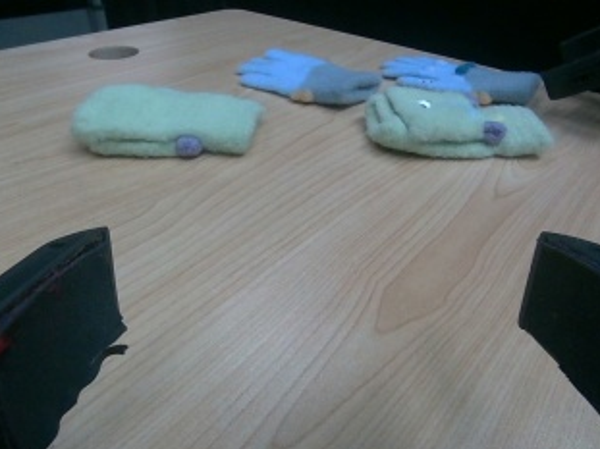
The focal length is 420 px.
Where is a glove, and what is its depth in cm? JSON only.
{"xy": [500, 87], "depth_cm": 33.9}
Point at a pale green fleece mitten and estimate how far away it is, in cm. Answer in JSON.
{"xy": [425, 122], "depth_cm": 26.1}
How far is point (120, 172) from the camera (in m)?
0.24
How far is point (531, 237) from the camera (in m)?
0.21
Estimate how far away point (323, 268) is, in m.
0.19
